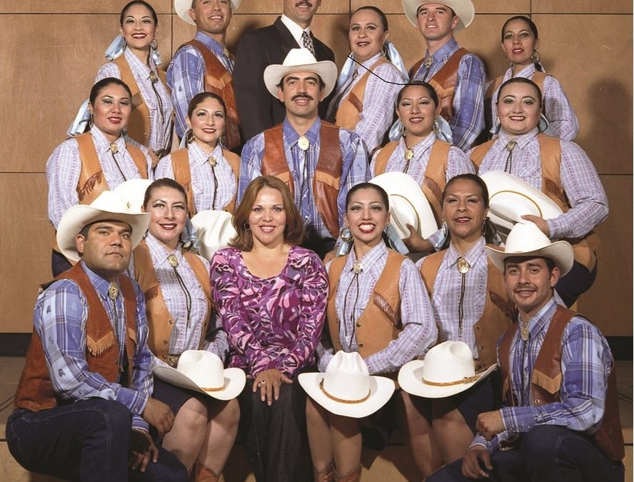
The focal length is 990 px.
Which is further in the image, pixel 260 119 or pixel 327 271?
pixel 260 119

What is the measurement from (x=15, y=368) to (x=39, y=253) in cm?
93

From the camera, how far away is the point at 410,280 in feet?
12.6

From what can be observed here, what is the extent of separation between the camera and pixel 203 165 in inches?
180

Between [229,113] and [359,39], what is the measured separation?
76 centimetres

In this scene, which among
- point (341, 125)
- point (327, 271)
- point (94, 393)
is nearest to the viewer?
point (94, 393)

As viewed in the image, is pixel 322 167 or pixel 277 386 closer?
pixel 277 386

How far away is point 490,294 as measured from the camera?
155 inches

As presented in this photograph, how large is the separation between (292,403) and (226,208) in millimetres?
1270

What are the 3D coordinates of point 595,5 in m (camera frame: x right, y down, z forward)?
(1.69, -1.43, 6.04)

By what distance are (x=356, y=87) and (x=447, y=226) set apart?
1.09m

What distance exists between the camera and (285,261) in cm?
389

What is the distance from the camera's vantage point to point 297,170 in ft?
14.7

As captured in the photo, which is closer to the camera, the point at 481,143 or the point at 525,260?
the point at 525,260

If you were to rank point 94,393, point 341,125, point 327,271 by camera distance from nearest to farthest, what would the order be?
point 94,393 < point 327,271 < point 341,125

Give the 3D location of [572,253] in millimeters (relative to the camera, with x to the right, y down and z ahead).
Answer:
(887, 42, 3445)

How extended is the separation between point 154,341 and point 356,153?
131cm

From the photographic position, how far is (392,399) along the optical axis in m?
3.68

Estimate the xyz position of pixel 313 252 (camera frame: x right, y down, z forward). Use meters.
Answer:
(-0.02, 0.04, 3.89)

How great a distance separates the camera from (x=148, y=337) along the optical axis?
12.8 feet

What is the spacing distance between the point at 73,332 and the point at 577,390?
1.58 m

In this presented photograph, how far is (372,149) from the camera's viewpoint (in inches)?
190

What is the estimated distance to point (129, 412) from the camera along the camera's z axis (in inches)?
120
